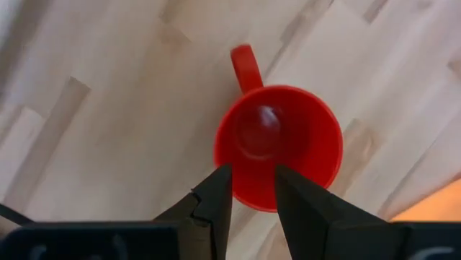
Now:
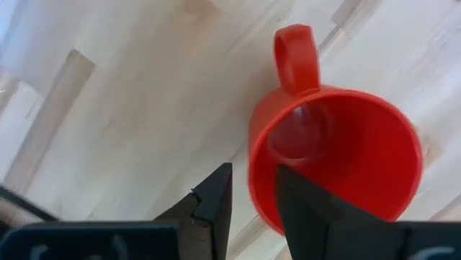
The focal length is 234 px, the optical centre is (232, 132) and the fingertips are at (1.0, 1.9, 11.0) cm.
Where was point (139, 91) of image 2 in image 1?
[128, 108]
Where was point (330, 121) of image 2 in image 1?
[283, 119]
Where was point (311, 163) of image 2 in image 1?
[274, 160]
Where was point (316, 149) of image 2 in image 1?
[278, 145]
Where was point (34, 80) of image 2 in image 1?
[36, 105]
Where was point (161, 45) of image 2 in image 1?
[145, 70]
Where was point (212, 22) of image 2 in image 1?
[185, 49]
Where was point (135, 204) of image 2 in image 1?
[127, 208]
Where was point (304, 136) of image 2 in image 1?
[267, 136]
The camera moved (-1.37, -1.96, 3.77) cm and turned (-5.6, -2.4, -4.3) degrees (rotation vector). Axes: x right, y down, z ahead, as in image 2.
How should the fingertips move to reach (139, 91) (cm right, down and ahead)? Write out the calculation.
Match in image 1: (128, 108)
Lens distortion: small
Without the rotation = (128, 108) rotated by (5.6, 2.4, 4.3) degrees = (141, 78)
Parallax in y = 78 - 91 = -13 px
Pixels from centre = 78 - 132 = -54 px
Depth = (focal length * move down - pixels from centre * move ahead) / parallax = (234 * (-1.96) - (-54) * 3.77) / (-13) = (-458.64 - (-203.58)) / (-13) = -255.06 / (-13) = 19.6 cm
Right of the camera = (x - centre x) * depth / focal length = (139 - 232) * 19.6 / 234 = -7.8 cm
Down from the camera = (y - centre y) * depth / focal length = (91 - 132) * 19.6 / 234 = -3.4 cm
From the fingertips = (right, down, depth) - fingertips = (-7.8, -3.4, 19.6) - (1.0, 1.9, 11.0) = (-8.8, -5.3, 8.6) cm
Between the fingers? no
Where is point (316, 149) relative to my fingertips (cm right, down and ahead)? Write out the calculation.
Match in image 1: (278, 145)
Lens distortion: small
Without the rotation = (278, 145) rotated by (5.6, 2.4, 4.3) degrees = (288, 126)
Parallax in x = 288 - 316 = -28 px
Pixels from centre = 288 - 232 = 56 px
Depth = (focal length * move right - pixels from centre * move ahead) / parallax = (234 * (-1.37) - 56 * 3.77) / (-28) = (-320.58 - 211.12) / (-28) = -531.7 / (-28) = 19.0 cm
Right of the camera = (x - centre x) * depth / focal length = (316 - 232) * 19.0 / 234 = 6.8 cm
Down from the camera = (y - centre y) * depth / focal length = (149 - 132) * 19.0 / 234 = 1.4 cm
From the fingertips = (right, down, depth) - fingertips = (6.8, 1.4, 19.0) - (1.0, 1.9, 11.0) = (5.8, -0.5, 8.0) cm
Between the fingers? no
